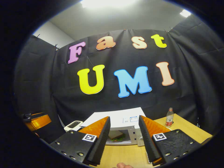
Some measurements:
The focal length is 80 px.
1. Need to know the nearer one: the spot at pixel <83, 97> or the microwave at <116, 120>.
It's the microwave at <116, 120>.
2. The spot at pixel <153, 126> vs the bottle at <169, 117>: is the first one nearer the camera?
yes
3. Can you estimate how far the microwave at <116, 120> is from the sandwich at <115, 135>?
About 16.8 cm apart.
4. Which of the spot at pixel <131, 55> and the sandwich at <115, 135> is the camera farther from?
The spot at pixel <131, 55> is the more distant one.
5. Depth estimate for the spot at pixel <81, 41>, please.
I'd say 81.4 cm.
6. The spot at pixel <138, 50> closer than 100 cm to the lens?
yes
